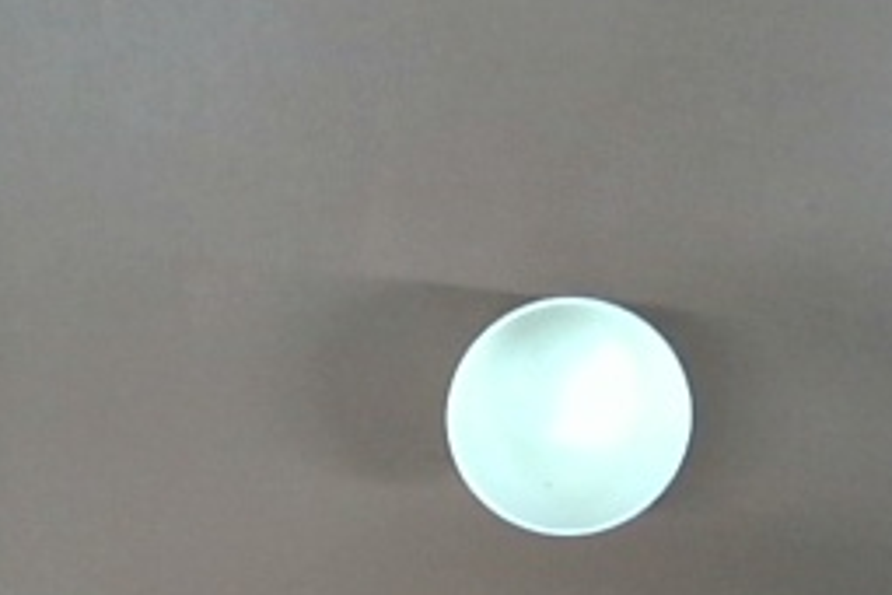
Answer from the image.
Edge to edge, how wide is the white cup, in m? Roughly 0.082 meters
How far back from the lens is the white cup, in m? Roughly 0.472 meters
